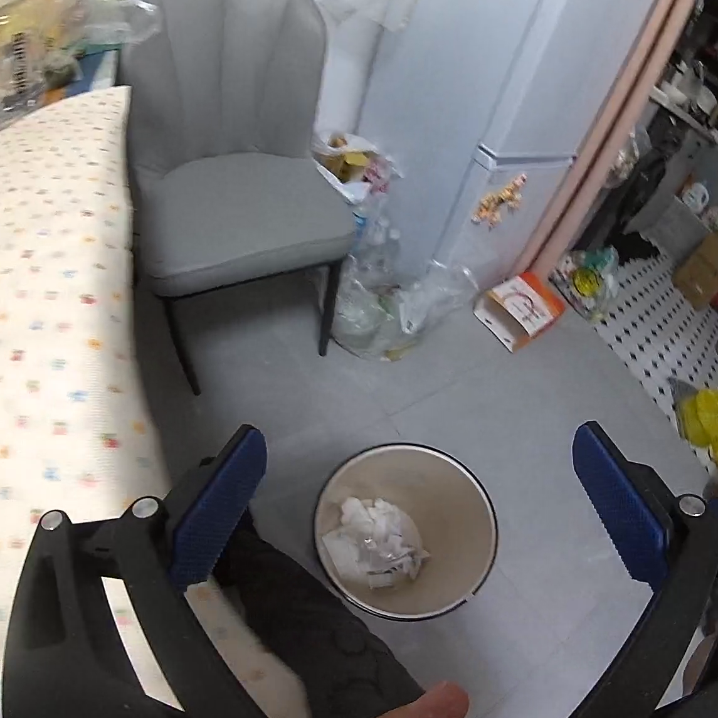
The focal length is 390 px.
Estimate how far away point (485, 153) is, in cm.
84.4
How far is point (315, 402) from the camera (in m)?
0.957
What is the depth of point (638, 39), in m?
0.746
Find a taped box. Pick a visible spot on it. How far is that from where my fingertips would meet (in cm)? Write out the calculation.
Where the fingertips would meet: pixel (416, 420), depth ≈ 13.1 cm
Taped box: pixel (517, 309), depth ≈ 124.8 cm
Forward = object depth - fingertip depth = 124.8 - 13.1 = 111.7 cm
Right of the fingertips ≈ 33.1 cm
Down from the fingertips ≈ -6.8 cm
Straight-line distance = √(forward² + right² + down²) = √(111.7² + 33.1² + (-6.8)²) = 116.7 cm
